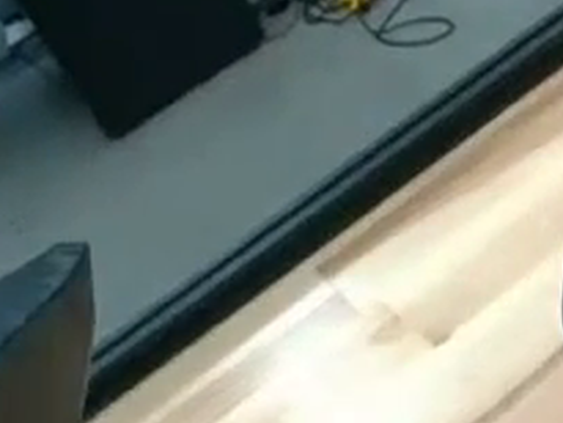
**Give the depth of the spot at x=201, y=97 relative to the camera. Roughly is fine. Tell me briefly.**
About 9 feet from the camera.

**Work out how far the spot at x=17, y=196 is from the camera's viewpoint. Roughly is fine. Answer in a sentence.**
I'd say 9 feet.

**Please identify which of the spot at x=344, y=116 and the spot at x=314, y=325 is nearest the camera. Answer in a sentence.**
The spot at x=314, y=325 sits closer.

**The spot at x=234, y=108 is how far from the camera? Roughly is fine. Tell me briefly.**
Looks like 9 feet.

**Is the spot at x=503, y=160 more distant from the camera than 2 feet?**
No.

